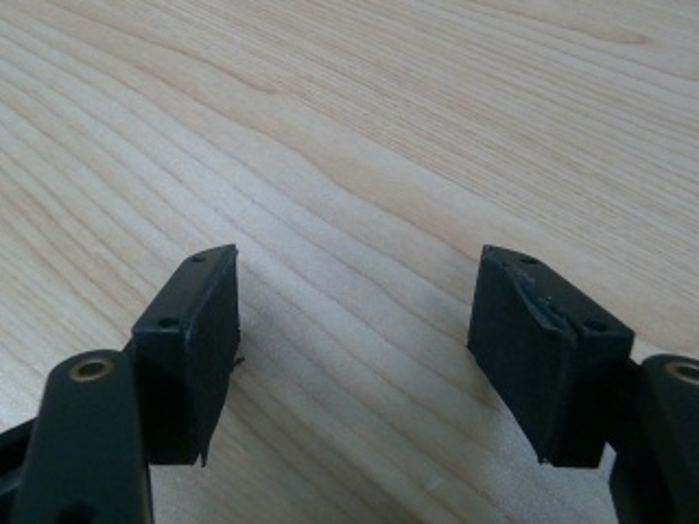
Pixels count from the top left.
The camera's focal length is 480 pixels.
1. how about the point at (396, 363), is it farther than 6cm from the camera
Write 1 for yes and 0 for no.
1
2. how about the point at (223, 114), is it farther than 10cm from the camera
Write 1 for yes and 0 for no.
1
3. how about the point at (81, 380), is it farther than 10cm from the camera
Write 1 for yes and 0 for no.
0
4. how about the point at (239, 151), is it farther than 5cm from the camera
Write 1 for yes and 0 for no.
1
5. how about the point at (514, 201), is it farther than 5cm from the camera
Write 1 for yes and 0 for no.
1
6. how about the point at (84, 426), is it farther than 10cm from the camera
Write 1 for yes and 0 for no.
0
